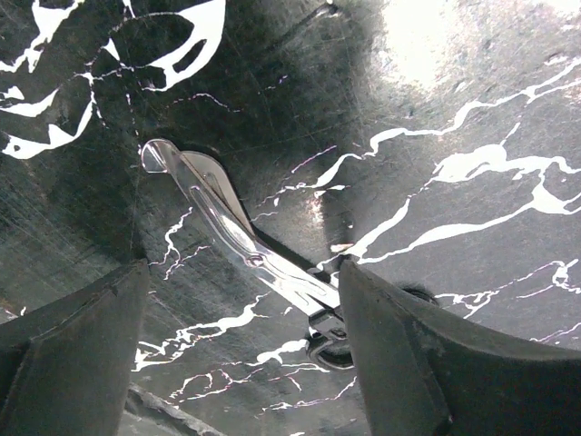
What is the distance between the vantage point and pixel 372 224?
0.458 feet

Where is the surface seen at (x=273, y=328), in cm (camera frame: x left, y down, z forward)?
(0.8, 5.0, 17.6)

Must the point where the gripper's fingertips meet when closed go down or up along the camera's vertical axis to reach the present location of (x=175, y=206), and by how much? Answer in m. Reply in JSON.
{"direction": "up", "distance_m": 0.023}

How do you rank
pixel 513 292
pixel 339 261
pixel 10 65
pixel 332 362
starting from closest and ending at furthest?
pixel 10 65 < pixel 339 261 < pixel 513 292 < pixel 332 362

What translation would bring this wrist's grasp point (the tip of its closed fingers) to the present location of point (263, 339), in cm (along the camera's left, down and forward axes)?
(-0.6, 3.7, 3.3)

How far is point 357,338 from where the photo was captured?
0.417ft

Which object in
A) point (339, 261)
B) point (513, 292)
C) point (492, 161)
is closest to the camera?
point (492, 161)

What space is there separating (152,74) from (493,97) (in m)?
0.09

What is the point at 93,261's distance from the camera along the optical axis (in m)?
0.14

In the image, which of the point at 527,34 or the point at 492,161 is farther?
the point at 492,161

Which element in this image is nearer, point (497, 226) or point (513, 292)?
point (497, 226)

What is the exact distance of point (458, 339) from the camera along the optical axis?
0.08 m

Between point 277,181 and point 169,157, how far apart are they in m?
0.03

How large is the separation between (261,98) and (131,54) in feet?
0.12

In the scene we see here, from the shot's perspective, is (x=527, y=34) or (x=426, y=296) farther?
(x=426, y=296)

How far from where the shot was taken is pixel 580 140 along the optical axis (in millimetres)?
124

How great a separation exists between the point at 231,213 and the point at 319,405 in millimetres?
154

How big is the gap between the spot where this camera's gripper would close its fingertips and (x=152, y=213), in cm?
4.0

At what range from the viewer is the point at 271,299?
0.16m

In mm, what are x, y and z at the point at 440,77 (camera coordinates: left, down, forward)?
(-39, -37, 107)

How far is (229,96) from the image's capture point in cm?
10.5

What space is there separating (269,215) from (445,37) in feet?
0.23

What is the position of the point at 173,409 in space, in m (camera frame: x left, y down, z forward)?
(0.071, 0.116, 0.229)

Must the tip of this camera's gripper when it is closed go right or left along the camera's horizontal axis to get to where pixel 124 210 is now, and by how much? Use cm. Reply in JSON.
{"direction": "left", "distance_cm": 3.7}

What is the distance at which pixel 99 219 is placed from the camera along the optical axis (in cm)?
12.8

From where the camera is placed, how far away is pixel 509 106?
115 millimetres

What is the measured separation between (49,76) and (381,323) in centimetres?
10.8
